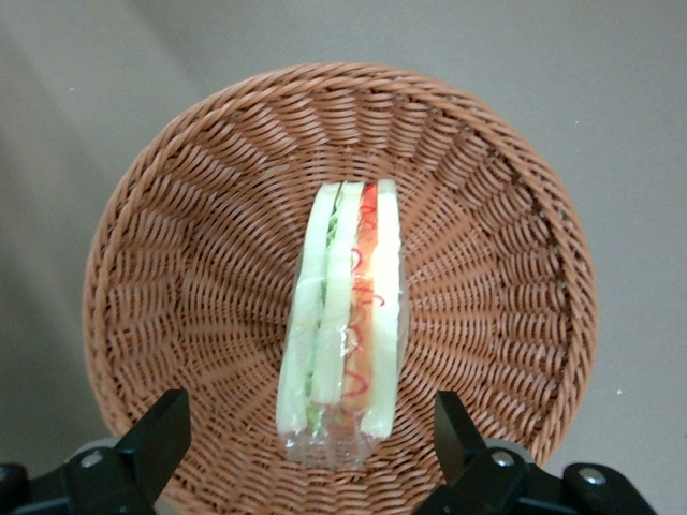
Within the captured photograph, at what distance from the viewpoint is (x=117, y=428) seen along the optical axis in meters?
0.243

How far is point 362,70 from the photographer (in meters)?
0.222

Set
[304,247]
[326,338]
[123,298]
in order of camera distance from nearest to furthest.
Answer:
[326,338]
[304,247]
[123,298]

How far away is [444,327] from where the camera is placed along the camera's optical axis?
0.277m

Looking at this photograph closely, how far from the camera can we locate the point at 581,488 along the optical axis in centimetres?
9.1

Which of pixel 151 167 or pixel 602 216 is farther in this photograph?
pixel 602 216

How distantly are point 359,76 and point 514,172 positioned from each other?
101 millimetres

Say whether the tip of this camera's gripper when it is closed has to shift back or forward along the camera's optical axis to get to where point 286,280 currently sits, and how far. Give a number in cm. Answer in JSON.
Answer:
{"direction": "forward", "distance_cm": 11.2}

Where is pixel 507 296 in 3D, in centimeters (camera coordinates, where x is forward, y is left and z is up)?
(27.4, -10.6, -2.2)

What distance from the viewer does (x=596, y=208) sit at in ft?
0.939

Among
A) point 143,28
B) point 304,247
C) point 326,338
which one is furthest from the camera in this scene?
point 143,28

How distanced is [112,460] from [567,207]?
236 millimetres

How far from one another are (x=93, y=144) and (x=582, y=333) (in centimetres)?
32.9

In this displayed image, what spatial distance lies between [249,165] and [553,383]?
0.229m

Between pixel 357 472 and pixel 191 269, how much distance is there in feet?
0.580

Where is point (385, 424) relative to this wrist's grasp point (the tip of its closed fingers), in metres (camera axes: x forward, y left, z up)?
(0.003, -0.028, -0.012)

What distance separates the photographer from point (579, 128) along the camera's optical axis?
0.280 meters

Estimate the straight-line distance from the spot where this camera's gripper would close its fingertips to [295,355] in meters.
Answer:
0.021

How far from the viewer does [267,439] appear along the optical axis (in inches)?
11.21

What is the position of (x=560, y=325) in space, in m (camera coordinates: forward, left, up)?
(0.244, -0.126, -0.037)

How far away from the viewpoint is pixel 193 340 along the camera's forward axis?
10.99 inches

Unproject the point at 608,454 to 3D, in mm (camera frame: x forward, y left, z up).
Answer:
(305, -193, -141)

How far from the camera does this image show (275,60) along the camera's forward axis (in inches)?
10.75

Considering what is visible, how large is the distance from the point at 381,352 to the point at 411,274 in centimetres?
10.1

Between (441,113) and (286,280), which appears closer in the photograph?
(441,113)

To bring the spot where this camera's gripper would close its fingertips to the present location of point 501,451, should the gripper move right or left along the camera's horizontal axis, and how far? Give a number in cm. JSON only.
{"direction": "right", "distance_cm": 5.2}

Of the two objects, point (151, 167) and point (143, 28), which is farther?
point (143, 28)
